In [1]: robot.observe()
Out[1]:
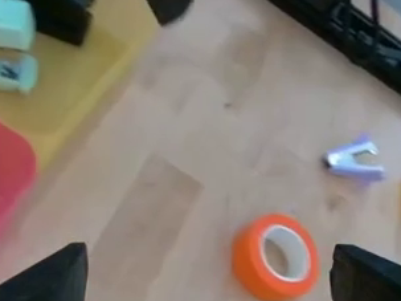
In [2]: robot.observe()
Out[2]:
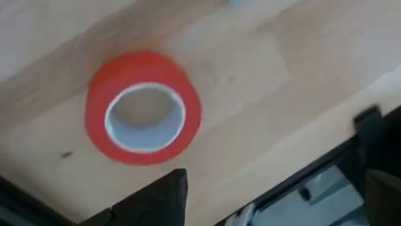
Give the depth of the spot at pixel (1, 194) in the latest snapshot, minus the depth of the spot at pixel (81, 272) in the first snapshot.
9.5 centimetres
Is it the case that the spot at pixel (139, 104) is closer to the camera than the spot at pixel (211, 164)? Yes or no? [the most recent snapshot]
Yes
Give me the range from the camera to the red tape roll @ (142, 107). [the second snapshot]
19.8 centimetres
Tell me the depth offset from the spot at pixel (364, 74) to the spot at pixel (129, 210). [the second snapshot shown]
-15.0 centimetres
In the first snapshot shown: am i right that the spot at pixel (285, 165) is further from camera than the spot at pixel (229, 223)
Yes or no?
Yes
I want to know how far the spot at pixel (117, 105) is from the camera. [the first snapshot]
35.0 centimetres
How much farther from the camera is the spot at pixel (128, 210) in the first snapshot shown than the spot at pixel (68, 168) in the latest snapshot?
9.7 centimetres
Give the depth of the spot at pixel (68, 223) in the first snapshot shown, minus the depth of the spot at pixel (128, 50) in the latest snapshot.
10.1 centimetres
